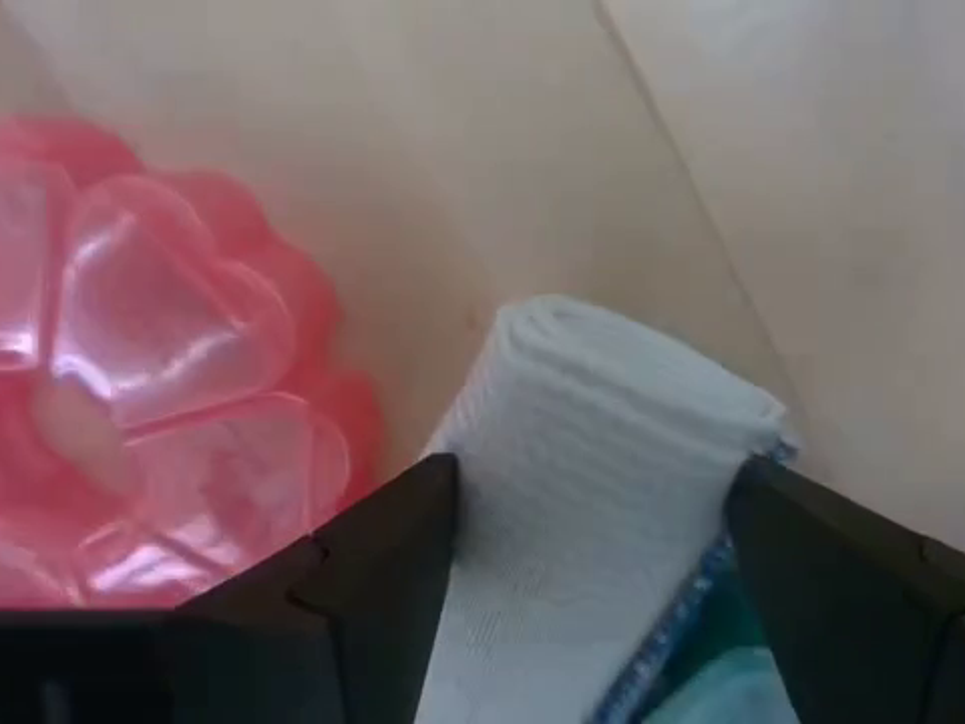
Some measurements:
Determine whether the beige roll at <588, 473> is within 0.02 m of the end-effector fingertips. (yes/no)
yes
